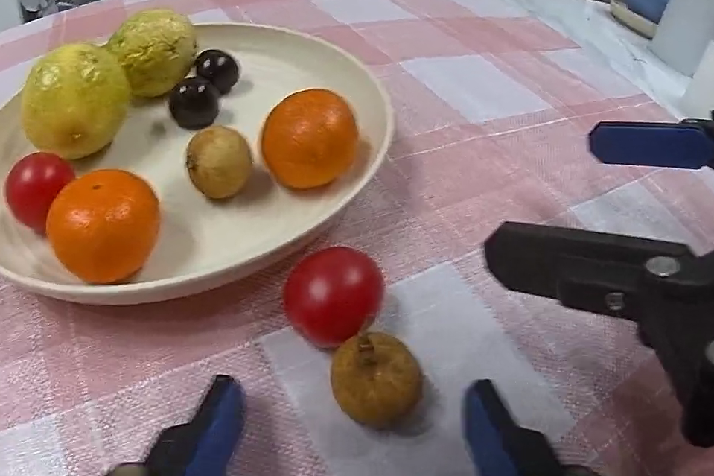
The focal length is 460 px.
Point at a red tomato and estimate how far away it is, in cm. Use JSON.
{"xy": [333, 288], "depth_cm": 12.5}
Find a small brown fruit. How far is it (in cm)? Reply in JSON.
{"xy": [374, 369], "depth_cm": 11.4}
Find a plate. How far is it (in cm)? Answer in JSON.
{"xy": [209, 245], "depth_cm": 15.9}
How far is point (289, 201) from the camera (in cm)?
17.7
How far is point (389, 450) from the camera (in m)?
0.12
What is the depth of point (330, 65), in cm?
22.1
